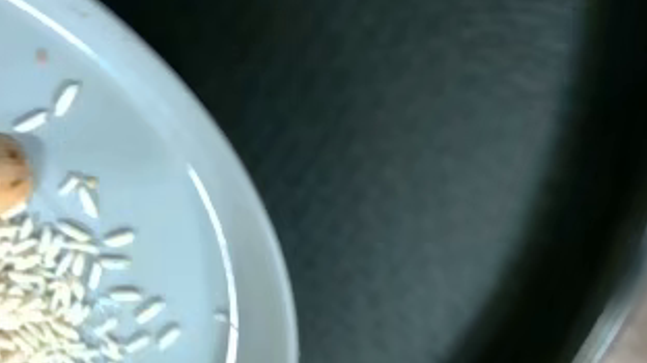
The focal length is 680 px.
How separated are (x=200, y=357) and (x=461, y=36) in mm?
93

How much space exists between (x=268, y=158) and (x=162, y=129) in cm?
2.3

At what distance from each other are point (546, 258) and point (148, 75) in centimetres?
10.0

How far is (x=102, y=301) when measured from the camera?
0.483ft

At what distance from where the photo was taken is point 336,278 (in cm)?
15.7

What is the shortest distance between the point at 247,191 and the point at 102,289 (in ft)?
0.132

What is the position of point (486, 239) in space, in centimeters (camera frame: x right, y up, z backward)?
(3.8, -1.4, -15.7)

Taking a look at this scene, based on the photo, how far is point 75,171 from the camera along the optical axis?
0.448ft

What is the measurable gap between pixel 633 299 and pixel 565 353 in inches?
0.88

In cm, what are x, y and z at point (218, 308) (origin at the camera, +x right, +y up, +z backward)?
(-2.4, -2.9, -15.1)

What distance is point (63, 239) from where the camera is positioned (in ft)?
0.462

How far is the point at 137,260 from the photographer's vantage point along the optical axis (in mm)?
145

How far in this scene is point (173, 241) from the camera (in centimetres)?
14.3

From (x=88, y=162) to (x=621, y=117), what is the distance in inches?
4.49

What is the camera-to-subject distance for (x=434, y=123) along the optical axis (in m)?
0.145

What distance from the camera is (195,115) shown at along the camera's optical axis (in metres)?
0.130

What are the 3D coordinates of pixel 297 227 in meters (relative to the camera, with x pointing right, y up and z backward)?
(-0.006, -0.010, -0.152)

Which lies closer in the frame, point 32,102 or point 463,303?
point 32,102

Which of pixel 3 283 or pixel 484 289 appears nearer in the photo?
pixel 3 283

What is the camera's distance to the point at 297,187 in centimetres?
14.8
